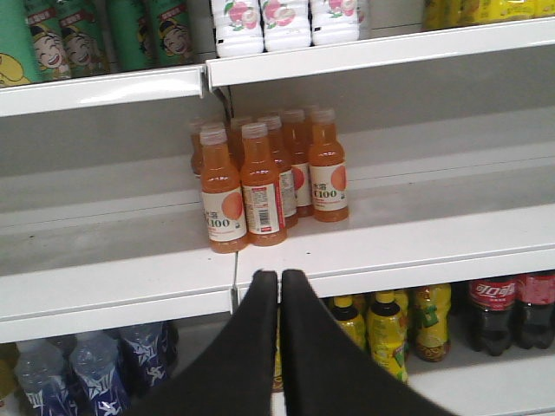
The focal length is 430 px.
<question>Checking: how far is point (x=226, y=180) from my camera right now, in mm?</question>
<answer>656 mm</answer>
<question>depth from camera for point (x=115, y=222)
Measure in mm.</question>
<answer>886 mm</answer>
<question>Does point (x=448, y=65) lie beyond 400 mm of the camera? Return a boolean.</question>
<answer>true</answer>
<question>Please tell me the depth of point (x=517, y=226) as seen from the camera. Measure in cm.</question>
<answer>65.9 cm</answer>
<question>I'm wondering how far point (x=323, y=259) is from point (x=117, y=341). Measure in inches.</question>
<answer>15.3 in</answer>
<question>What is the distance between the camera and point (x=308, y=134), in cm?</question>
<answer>75.8 cm</answer>
